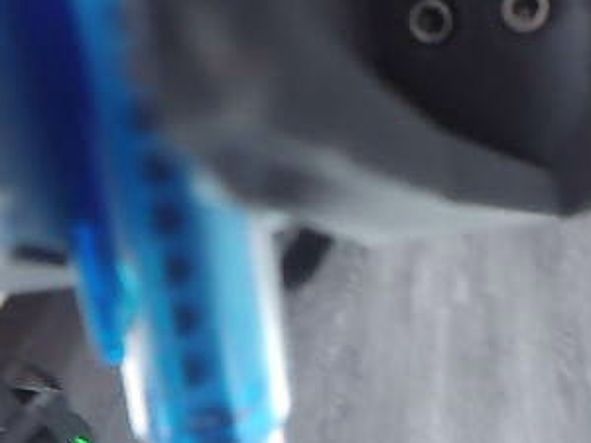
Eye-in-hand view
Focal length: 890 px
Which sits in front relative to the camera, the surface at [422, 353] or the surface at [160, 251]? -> the surface at [160, 251]
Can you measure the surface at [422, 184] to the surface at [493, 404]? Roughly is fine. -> 1.4 metres
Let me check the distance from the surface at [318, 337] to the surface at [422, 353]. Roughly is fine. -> 0.2 metres
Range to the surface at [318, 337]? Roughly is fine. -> 1.7 metres
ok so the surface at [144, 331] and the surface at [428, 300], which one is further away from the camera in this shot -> the surface at [428, 300]
